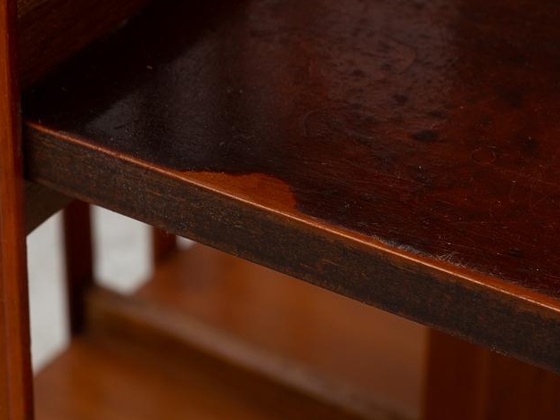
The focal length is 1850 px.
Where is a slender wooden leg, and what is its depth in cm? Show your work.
Position in the image: (78, 259)
Edges: (77, 333), (78, 201)
Size in the image = sqrt((78 - 77)^2 + (333 - 201)^2) = 132 px
Physical size ≈ 5.7 cm
Depth = focal length * physical size / size in the image = 1850 * 5.7 / 132 = 79.9 cm
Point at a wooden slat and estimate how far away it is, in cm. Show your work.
Position in the image: (284, 333)
Edges: (94, 288), (420, 384)
Size in the image = sqrt((420 - 94)^2 + (384 - 288)^2) = 340 px
Physical size ≈ 14.6 cm
Depth = focal length * physical size / size in the image = 1850 * 14.6 / 340 = 79.4 cm
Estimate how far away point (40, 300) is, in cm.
97.9
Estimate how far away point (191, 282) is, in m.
0.826
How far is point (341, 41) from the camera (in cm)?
47.1
